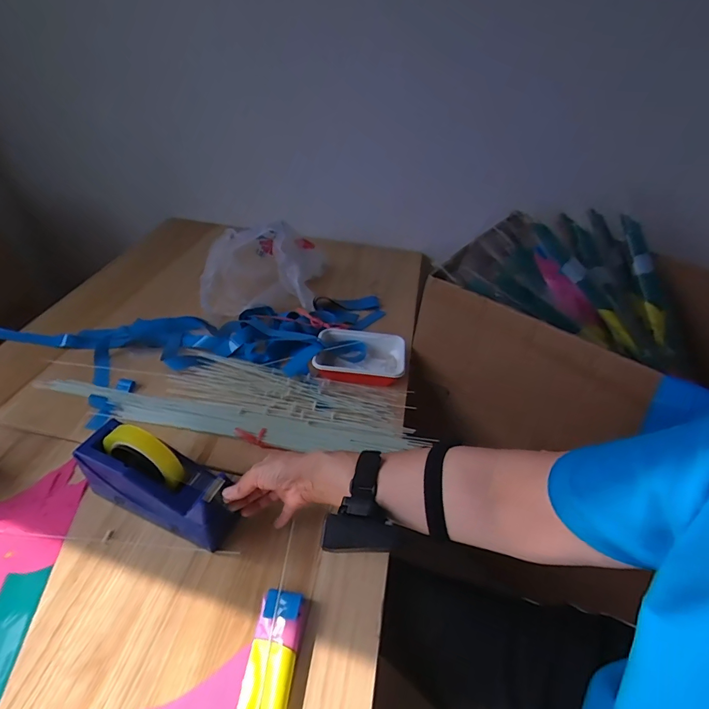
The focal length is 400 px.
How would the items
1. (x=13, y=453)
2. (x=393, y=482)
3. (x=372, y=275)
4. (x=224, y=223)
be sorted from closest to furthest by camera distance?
(x=393, y=482), (x=13, y=453), (x=372, y=275), (x=224, y=223)

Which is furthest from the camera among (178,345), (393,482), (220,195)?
(220,195)

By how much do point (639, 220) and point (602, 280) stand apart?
22.3 cm

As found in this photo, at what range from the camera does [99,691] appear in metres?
0.41

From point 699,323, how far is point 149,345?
3.508 feet

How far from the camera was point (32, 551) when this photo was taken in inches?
19.92

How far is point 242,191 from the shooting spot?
1080 millimetres

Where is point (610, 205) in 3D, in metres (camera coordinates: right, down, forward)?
(0.527, -0.308, 0.833)

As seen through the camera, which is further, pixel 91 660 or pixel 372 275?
pixel 372 275

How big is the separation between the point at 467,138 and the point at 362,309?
47.2 centimetres

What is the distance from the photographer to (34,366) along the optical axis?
739 millimetres

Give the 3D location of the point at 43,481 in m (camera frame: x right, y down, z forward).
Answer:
(-0.440, 0.179, 0.571)

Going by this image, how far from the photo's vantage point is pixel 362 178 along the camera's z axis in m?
0.80

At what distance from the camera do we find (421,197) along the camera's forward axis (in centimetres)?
77.9

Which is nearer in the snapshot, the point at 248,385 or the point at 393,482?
the point at 393,482

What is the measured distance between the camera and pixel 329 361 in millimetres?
780

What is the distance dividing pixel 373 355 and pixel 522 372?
0.920ft

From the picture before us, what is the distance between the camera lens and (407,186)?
762 millimetres

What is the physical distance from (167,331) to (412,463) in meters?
0.62

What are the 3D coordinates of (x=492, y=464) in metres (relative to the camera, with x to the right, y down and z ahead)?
(0.119, 0.095, 0.348)

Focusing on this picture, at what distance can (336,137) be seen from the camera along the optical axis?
2.375 feet

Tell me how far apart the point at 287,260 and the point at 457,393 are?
45.0 centimetres
